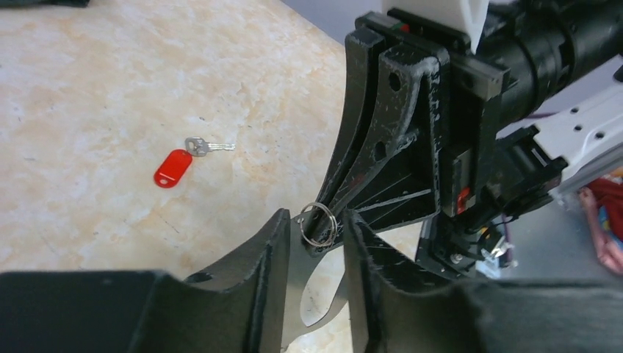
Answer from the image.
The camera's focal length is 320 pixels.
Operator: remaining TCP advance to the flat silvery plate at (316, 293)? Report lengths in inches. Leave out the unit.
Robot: 1.1
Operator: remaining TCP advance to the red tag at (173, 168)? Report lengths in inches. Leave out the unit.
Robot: 4.9
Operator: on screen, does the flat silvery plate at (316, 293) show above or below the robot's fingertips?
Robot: below
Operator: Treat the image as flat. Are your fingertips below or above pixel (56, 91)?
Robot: below
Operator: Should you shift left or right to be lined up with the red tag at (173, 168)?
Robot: left
